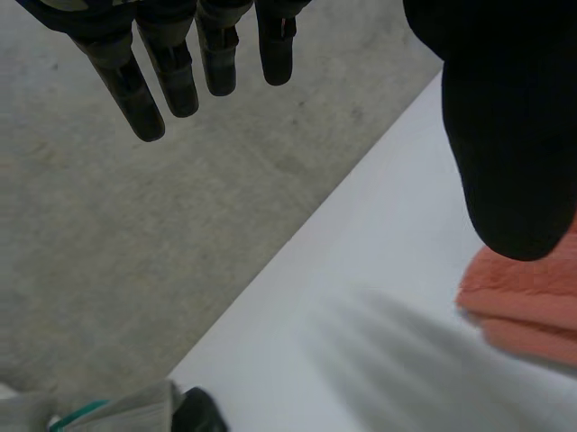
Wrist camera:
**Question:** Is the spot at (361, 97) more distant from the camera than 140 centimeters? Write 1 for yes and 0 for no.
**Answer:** 0

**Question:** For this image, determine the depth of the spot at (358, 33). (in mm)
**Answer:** It's about 717 millimeters away.

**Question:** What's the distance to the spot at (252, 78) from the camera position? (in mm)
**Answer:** Looks like 661 millimeters.

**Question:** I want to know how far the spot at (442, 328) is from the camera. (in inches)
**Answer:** About 10.5 inches from the camera.

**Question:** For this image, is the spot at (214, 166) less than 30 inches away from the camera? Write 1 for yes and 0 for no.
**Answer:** 1

